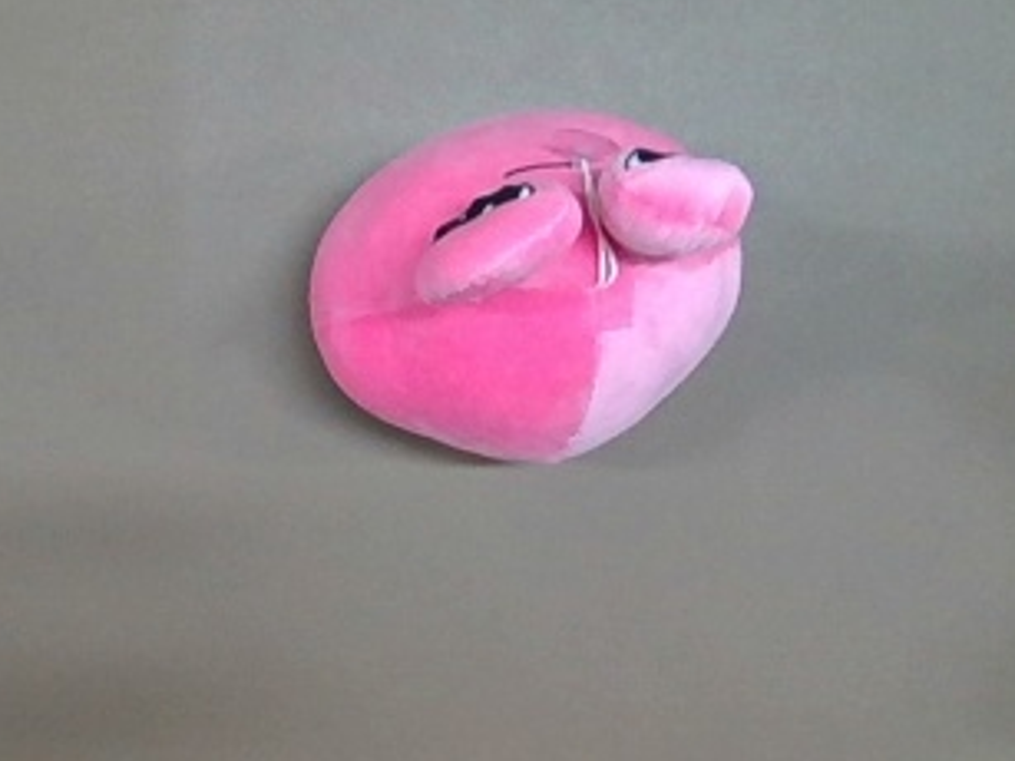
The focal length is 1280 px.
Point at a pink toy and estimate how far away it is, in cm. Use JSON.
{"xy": [533, 272], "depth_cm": 47.6}
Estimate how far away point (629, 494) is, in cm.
65.7
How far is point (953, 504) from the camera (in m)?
0.657
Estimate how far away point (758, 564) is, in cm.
66.4
